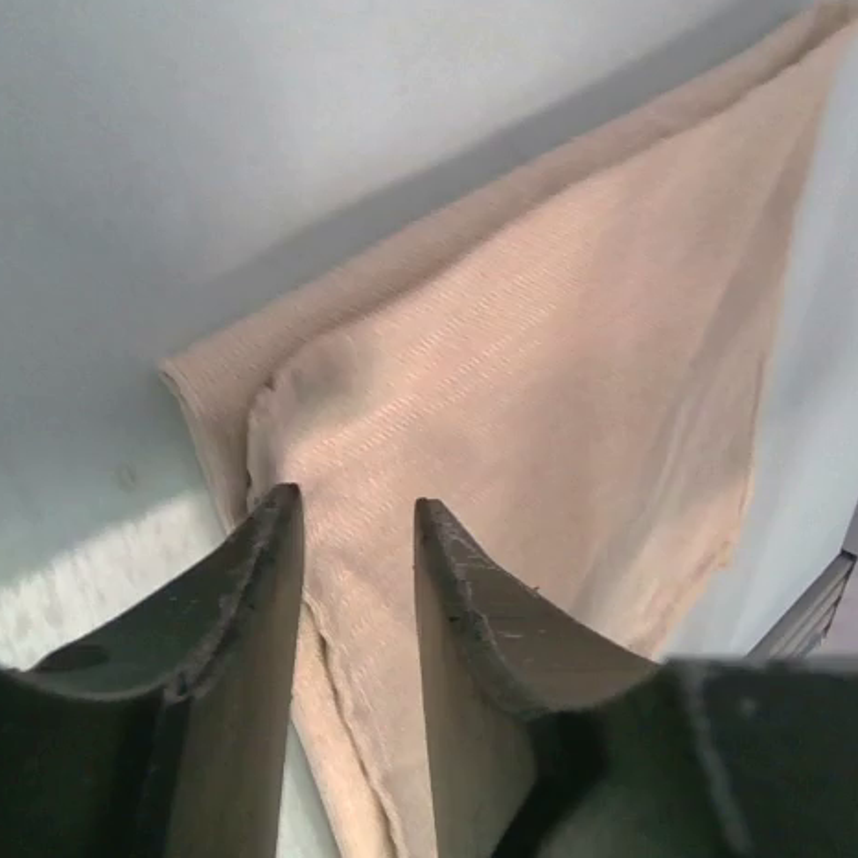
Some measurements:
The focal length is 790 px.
Prompt: How far do the fingertips need to slide left or right to match up with the cloth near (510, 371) in cm?
Response: 3.8 cm to the right

Prompt: How far does the arm still need to advance before the fingertips are even with the cloth in cm?
Response: About 5.1 cm

